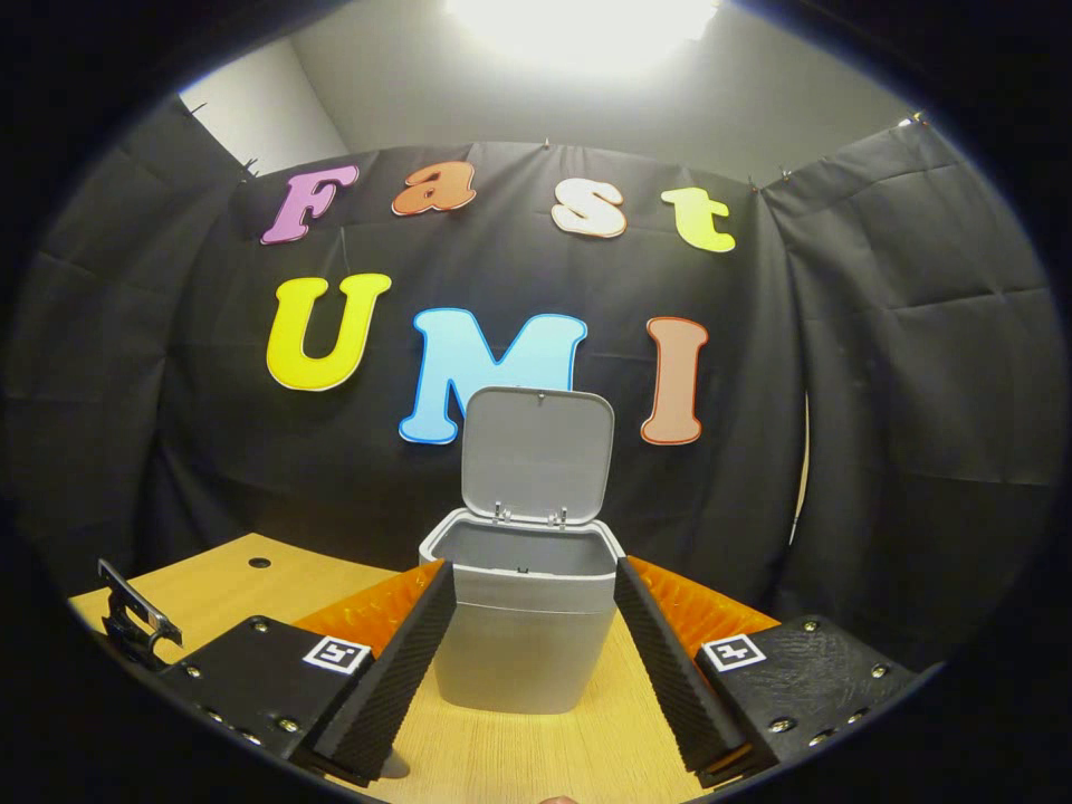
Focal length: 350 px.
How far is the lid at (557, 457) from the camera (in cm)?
45.8
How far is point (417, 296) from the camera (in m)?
0.684
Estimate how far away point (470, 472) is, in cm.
45.2
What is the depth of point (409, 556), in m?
0.677
